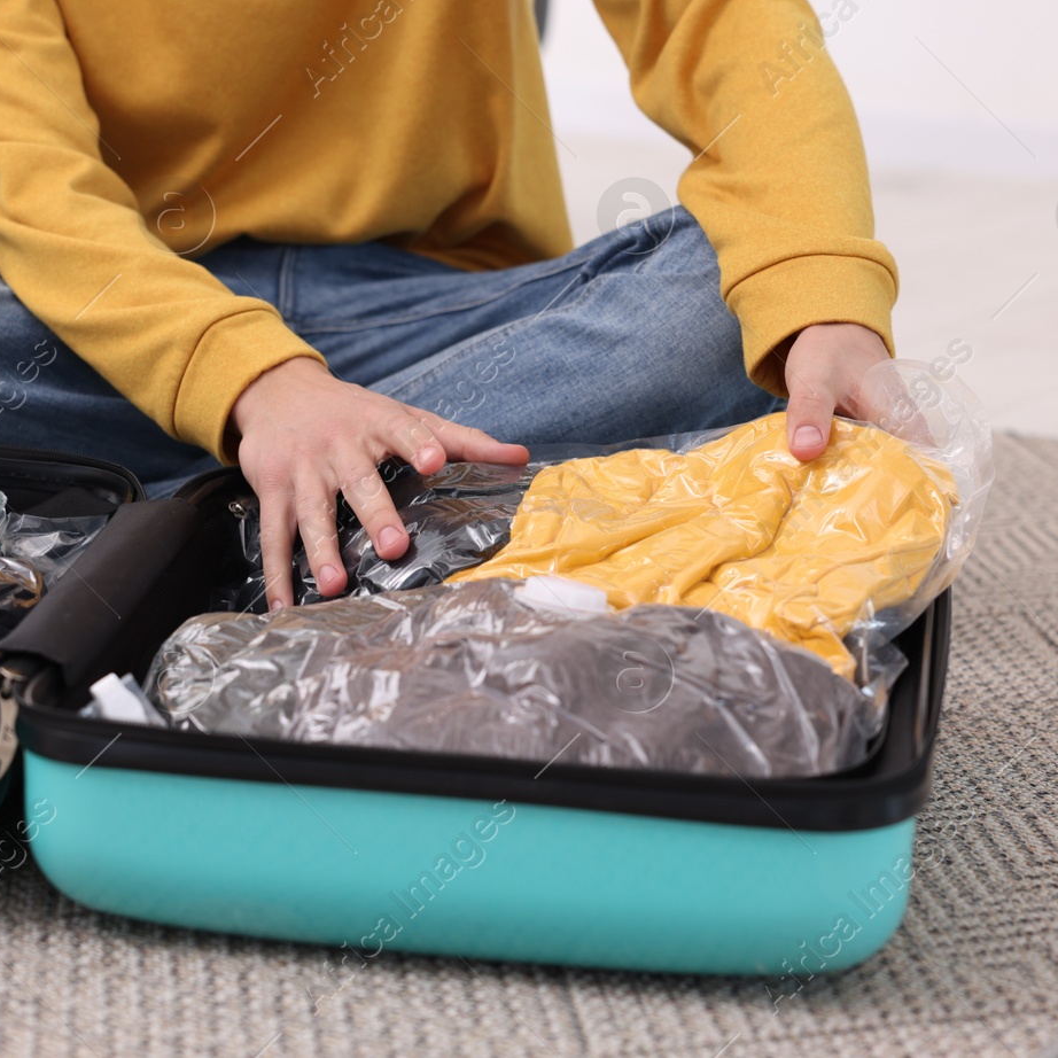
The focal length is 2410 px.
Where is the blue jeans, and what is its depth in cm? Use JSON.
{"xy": [368, 308], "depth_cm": 165.6}
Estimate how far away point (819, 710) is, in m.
1.137
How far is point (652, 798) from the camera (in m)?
1.090
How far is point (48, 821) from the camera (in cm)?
113.9
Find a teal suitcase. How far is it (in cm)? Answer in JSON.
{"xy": [445, 813], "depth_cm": 110.3}
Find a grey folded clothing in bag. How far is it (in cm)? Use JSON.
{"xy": [526, 682], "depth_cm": 114.1}
